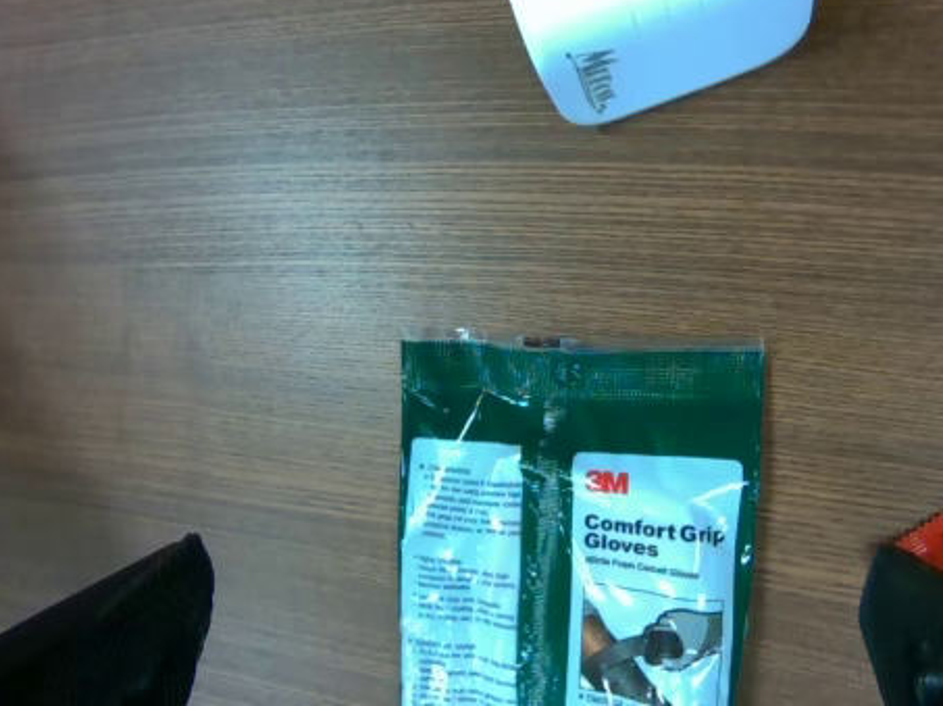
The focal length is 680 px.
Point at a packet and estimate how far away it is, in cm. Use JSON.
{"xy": [581, 448], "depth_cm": 24.8}
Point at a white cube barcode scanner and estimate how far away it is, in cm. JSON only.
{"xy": [648, 28], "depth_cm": 20.0}
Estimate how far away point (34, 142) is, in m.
0.332
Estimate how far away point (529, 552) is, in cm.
25.1
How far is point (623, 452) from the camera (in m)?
0.244
